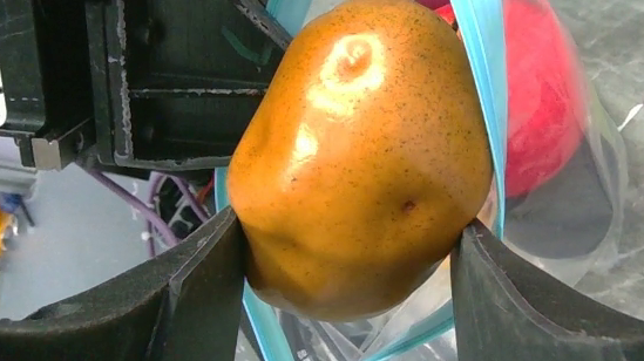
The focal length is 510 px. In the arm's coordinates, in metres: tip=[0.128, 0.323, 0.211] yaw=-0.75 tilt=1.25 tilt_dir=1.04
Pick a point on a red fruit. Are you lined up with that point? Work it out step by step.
Red fruit: pixel (547, 104)
Going straight down, the gripper lands at: (352, 218)
Gap right in the picture: about 0.047 m
Gap up in the picture: about 0.041 m
Picture right, in the arm's axes = (cos(yaw), sin(yaw)) = (cos(-0.75), sin(-0.75)) = (0.732, -0.682)
Picture up, in the arm's axes = (-sin(yaw), cos(yaw)) = (0.682, 0.732)
Move = gap right * picture right + gap up * picture up = 0.047 * (0.732, -0.682) + 0.041 * (0.682, 0.732) = (0.062, -0.002) m
Target = tip + move = (0.128, 0.323) + (0.062, -0.002) = (0.190, 0.321) m
Length of the move = sqrt(0.062^2 + (-0.002)^2) = 0.062 m
Lined up (within 0.02 m)? 0.062 >= 0.02, so no
